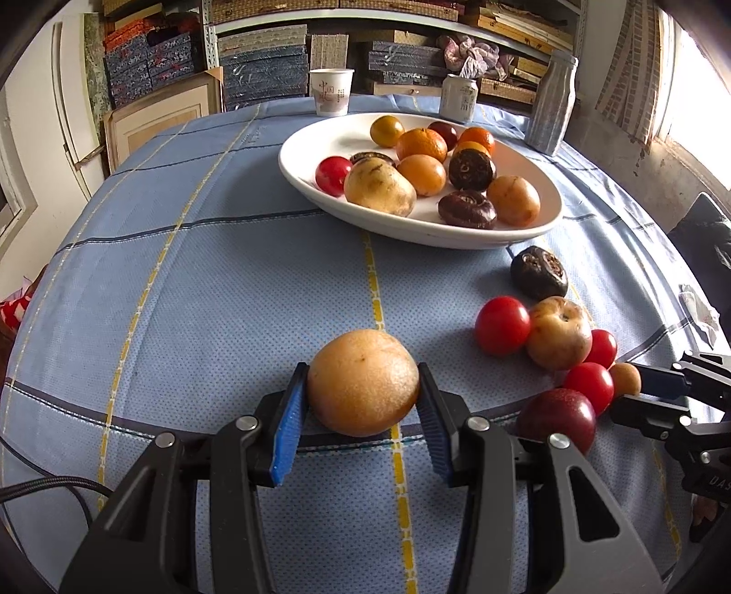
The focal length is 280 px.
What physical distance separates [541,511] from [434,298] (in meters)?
0.13

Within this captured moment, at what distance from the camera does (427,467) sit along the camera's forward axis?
0.10 m

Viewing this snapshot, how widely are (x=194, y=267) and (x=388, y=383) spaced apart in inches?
6.06

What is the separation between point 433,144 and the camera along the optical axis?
215 mm

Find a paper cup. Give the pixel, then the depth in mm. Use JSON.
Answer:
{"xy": [331, 92], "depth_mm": 353}

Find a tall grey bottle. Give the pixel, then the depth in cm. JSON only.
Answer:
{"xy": [553, 103], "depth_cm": 30.3}

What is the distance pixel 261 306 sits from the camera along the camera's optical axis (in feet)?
0.50

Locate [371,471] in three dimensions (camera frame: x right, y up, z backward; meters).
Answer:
(0.004, -0.071, -0.102)

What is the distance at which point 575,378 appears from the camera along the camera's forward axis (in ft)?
0.35

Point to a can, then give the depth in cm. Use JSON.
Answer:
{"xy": [458, 98], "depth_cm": 37.5}

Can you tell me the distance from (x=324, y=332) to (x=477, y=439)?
9.4 centimetres

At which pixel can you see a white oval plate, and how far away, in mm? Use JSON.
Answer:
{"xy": [320, 142], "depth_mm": 251}

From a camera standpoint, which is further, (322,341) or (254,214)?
(254,214)

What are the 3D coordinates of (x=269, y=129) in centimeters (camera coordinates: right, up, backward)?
(-13.9, 26.1, -35.1)

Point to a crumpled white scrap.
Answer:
(699,311)

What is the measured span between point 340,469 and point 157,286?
16.5 centimetres

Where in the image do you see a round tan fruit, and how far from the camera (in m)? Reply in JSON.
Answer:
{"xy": [363, 382], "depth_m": 0.096}

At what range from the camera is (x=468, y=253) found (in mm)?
185

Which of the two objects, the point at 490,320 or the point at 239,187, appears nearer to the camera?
the point at 490,320

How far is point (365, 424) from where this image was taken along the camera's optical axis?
0.10 m

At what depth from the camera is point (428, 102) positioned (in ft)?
1.50

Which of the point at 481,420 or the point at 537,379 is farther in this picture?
the point at 537,379

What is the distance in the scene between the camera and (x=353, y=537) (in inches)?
3.28
